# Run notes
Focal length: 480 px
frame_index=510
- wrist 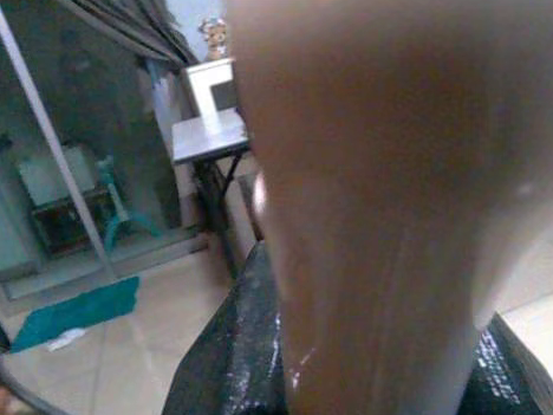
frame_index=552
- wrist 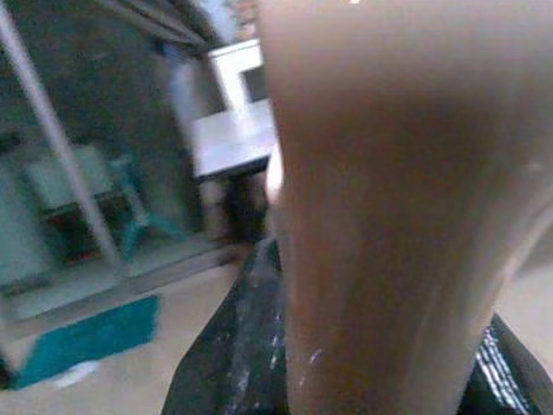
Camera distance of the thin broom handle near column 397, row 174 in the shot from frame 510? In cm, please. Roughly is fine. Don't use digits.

five centimetres

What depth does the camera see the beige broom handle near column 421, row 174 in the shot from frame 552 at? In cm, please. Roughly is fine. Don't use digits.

five centimetres

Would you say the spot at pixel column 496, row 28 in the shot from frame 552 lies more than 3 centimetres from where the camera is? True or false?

true

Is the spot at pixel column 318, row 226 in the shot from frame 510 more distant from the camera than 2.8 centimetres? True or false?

true

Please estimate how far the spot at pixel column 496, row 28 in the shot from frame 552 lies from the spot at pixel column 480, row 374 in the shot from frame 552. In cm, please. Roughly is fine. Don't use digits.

four centimetres

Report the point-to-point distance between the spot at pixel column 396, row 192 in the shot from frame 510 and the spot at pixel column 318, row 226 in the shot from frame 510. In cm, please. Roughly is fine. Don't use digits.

one centimetre

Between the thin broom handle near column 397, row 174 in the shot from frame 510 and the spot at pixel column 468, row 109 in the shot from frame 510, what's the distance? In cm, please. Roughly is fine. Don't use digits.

one centimetre

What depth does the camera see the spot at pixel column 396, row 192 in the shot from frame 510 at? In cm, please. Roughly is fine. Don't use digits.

five centimetres

